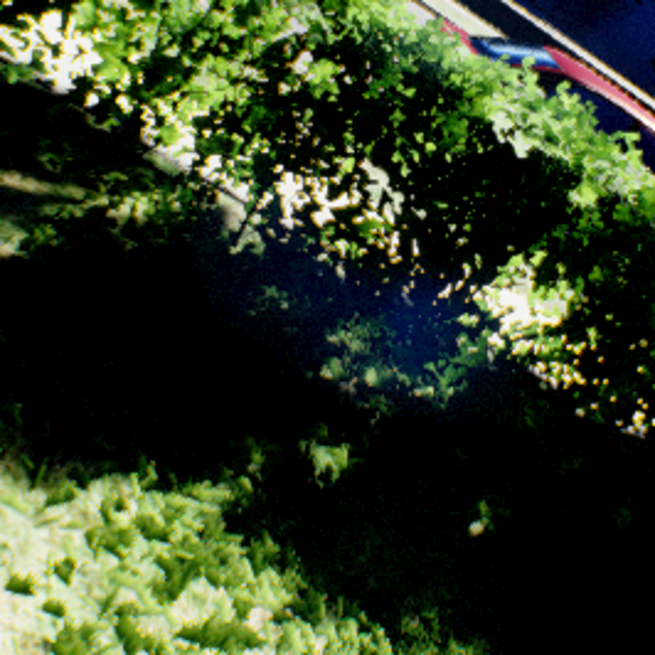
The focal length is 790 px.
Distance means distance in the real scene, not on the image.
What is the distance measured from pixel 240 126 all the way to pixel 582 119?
182 cm

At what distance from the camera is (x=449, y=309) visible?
4040 mm

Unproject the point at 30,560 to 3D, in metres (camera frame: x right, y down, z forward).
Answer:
(-0.90, 0.68, 2.83)

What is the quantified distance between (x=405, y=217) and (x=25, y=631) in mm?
2255

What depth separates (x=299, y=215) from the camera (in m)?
4.02

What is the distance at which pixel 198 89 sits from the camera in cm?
468

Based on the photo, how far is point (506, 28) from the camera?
18494 millimetres

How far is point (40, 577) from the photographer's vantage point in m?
2.80

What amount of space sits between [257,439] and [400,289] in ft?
3.34

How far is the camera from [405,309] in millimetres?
4145

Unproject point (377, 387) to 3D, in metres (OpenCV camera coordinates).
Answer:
(0.30, 0.29, 4.49)

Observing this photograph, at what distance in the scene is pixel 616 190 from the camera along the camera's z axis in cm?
415

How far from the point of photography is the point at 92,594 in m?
2.86

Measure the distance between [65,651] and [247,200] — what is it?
2.95 m

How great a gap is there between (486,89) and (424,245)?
2.89 ft

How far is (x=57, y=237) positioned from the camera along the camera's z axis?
3.96m

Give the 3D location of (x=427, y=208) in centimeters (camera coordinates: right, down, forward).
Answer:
(51, -61, 386)

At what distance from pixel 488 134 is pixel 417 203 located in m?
0.50
